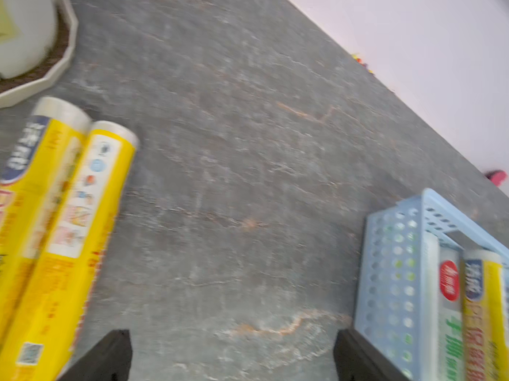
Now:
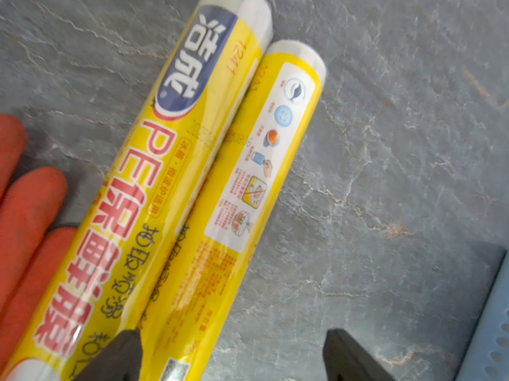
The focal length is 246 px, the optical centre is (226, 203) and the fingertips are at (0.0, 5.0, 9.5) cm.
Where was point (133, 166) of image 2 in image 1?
out of view
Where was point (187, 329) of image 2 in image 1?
[36, 318]
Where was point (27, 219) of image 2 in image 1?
out of view
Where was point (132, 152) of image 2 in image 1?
out of view
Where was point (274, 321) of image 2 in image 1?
[151, 316]
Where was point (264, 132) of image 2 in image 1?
[83, 178]
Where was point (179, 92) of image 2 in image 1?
[10, 168]
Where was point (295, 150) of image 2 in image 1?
[120, 184]
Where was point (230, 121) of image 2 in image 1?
[64, 177]
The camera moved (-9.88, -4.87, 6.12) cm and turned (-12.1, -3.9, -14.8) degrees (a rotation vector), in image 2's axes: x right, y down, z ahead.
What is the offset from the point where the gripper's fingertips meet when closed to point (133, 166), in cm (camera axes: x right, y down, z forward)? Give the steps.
Match in image 1: out of view, so can't triangulate
Estimated depth ≈ 9.4 cm
Right of the camera = (x - centre x) × depth / focal length = (133 - 226) × 9.4 / 246 = -3.6 cm
Down from the camera = (y - centre y) × depth / focal length = (166 - 203) × 9.4 / 246 = -1.4 cm
From the fingertips = (right, down, depth) - fingertips = (-3.6, -1.4, 9.4) - (0.0, 5.0, 9.5) = (-3.6, -6.4, -0.1) cm
If I closed now, would that point be between the fingertips? no
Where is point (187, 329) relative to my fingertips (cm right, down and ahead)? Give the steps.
Match in image 1: (36, 318)
Lens distortion: small
With the camera's turn undone = (36, 318) rotated by (12.1, 3.9, 14.8) degrees = (56, 212)
Shift in x = 56 - 187 = -131 px
Pixels from centre = 56 - 226 = -170 px
Depth = (focal length × move right - pixels from centre × move ahead) / shift = (246 × (-9.88) - (-170) × 6.12) / (-131) = (-2430.48 - (-1040.4)) / (-131) = -1390.08 / (-131) = 10.6 cm
Right of the camera ≈ -1.7 cm
Down from the camera ≈ 5.1 cm
From the fingertips = (right, down, depth) - fingertips = (-1.7, 5.1, 10.6) - (0.0, 5.0, 9.5) = (-1.7, 0.1, 1.1) cm
If I closed now, would that point be between the fingertips? maybe
